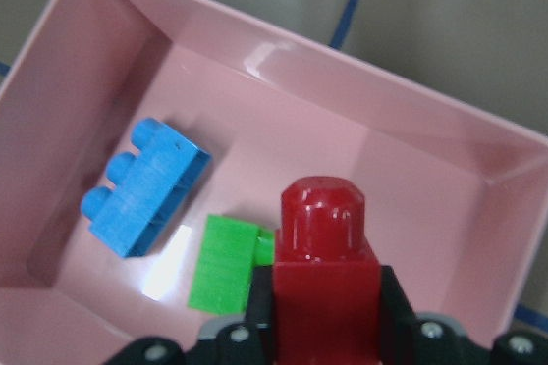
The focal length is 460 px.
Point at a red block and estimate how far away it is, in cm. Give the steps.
Location: (327, 267)
Edges: (273, 270), (379, 270)
Size in pixels = 379 − 273 = 106 px
True size ≈ 3.2 cm
Depth = focal length × true size ÷ size in pixels = 460 × 3.2 ÷ 106 = 13.9 cm
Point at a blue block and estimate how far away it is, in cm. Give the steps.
Location: (154, 179)
Edges: (103, 241), (179, 134)
Size in pixels = √((179 − 103)² + (241 − 134)²) = 131 px
True size ≈ 9.5 cm
Depth = focal length × true size ÷ size in pixels = 460 × 9.5 ÷ 131 = 33.4 cm
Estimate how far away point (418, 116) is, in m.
0.28
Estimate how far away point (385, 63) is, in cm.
36.5
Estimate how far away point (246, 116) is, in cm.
37.0
